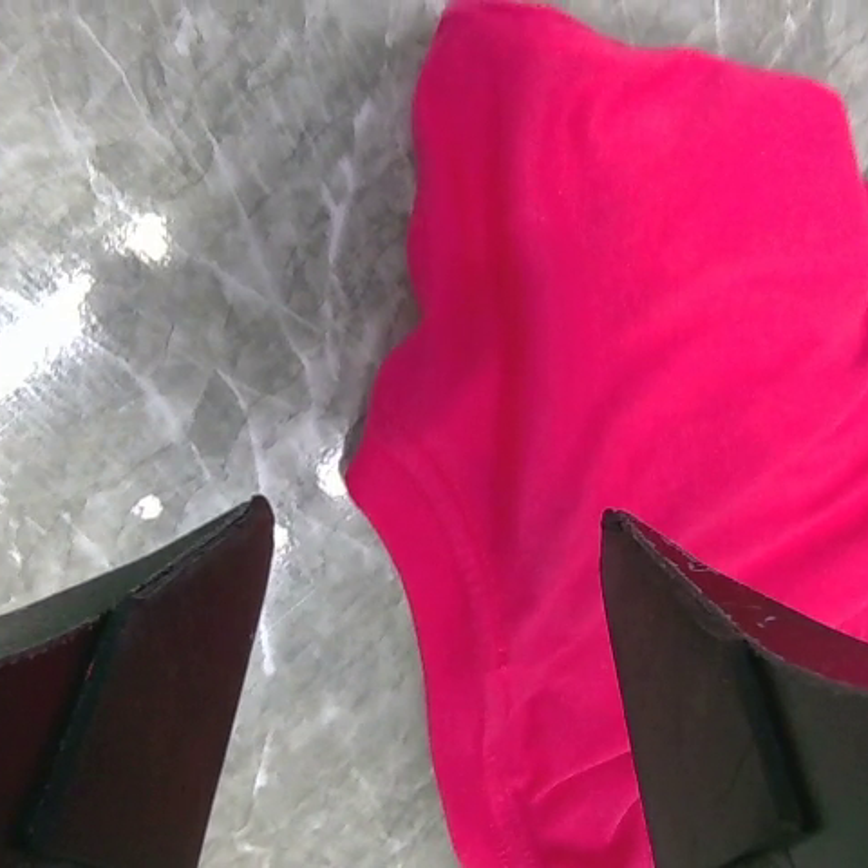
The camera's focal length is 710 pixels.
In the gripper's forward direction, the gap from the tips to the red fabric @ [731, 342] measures 81 mm.
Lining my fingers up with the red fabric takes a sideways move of 88 mm right.
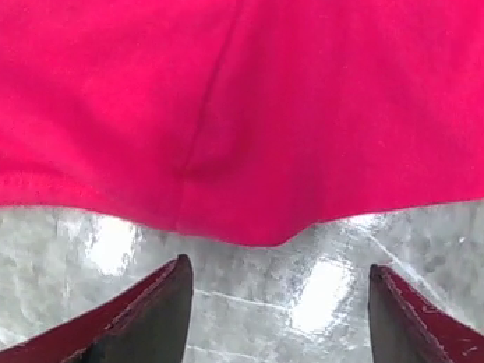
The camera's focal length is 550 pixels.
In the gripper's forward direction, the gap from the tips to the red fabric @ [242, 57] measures 72 mm.
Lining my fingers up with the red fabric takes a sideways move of 14 mm left.
